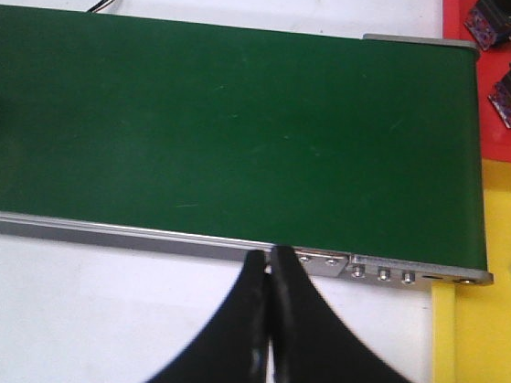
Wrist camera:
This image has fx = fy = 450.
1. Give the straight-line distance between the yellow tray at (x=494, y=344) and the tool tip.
It's 9.7 inches.
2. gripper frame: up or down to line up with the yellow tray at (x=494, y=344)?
Move the gripper down.
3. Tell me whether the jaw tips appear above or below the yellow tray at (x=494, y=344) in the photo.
In the photo, the jaw tips are above the yellow tray at (x=494, y=344).
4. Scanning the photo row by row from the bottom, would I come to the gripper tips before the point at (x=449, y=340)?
No.
